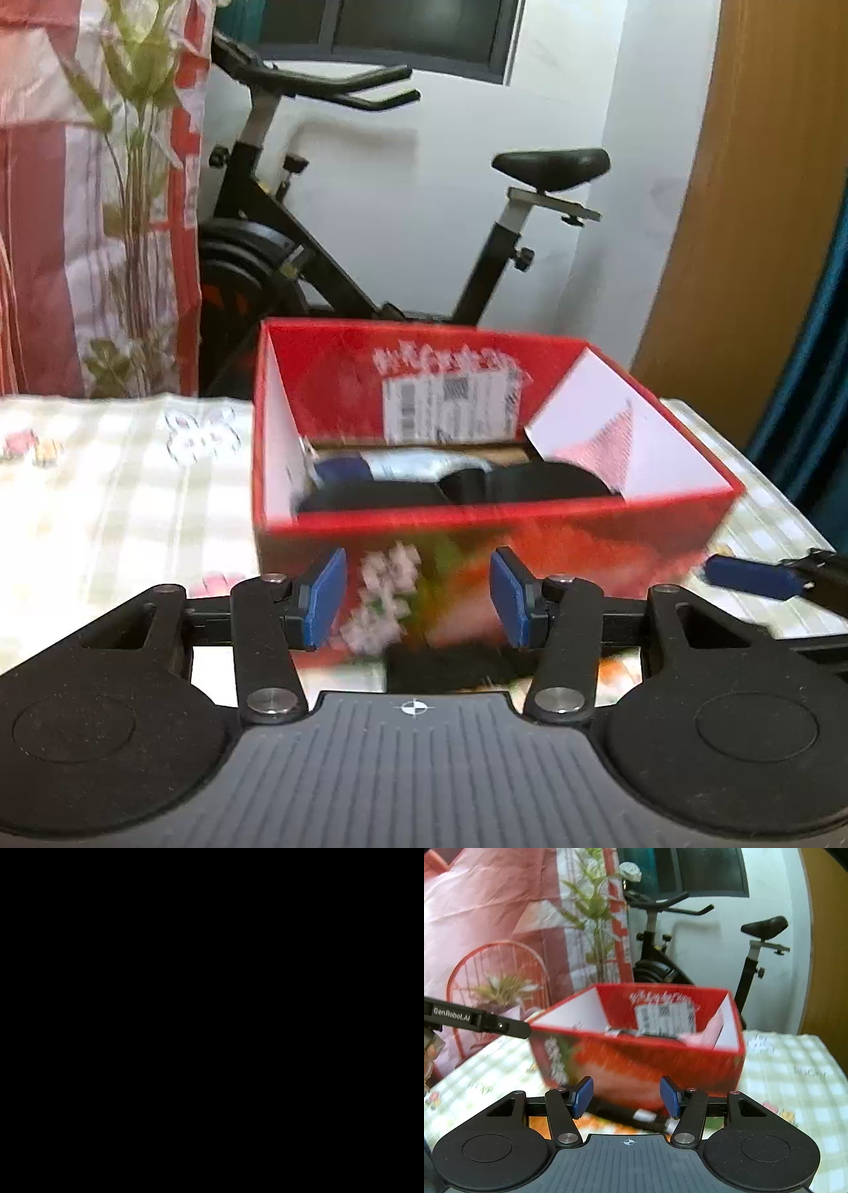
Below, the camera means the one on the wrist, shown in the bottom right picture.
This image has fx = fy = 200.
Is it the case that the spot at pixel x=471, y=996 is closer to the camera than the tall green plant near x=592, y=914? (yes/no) yes
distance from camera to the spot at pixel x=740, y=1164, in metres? I'd say 0.039 m.
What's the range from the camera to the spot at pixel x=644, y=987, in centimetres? Somewhere near 41.3 cm.
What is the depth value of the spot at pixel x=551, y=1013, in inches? 13.3 in from the camera.
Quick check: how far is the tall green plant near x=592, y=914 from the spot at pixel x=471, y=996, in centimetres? About 63.4 cm, straight-line.
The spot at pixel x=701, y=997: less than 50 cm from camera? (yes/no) yes
